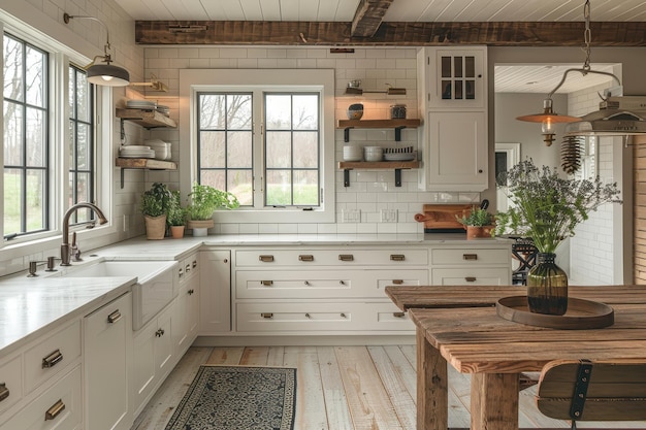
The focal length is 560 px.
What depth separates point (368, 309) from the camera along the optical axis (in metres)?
4.76

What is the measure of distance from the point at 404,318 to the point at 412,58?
2.43 m

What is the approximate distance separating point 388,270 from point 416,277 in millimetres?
249

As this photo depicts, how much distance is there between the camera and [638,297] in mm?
2691

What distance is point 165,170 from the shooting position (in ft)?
17.5

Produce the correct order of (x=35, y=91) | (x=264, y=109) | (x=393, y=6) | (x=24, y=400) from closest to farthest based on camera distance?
1. (x=24, y=400)
2. (x=35, y=91)
3. (x=393, y=6)
4. (x=264, y=109)

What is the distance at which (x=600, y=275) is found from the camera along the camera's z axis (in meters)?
7.40

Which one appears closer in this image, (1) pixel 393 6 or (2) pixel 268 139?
(1) pixel 393 6

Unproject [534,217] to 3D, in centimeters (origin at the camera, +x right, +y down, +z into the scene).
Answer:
(84, 1, 224)

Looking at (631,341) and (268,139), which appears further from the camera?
(268,139)

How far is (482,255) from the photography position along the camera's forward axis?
15.8 feet

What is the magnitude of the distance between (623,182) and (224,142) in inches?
150

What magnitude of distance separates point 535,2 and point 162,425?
13.6 feet

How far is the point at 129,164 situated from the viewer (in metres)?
4.42

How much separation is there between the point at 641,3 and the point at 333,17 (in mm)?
2521

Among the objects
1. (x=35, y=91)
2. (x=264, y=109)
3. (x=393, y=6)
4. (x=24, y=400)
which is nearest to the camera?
(x=24, y=400)

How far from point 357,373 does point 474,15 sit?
10.4ft

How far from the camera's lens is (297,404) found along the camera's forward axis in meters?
3.51

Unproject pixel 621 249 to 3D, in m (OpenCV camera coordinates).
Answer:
(2.83, 0.32, 5.33)

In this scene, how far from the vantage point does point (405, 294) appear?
2.78m

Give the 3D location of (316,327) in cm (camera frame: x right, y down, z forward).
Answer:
(-6, 95, 477)

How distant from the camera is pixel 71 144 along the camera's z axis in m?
3.93

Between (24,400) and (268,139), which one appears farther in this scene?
(268,139)
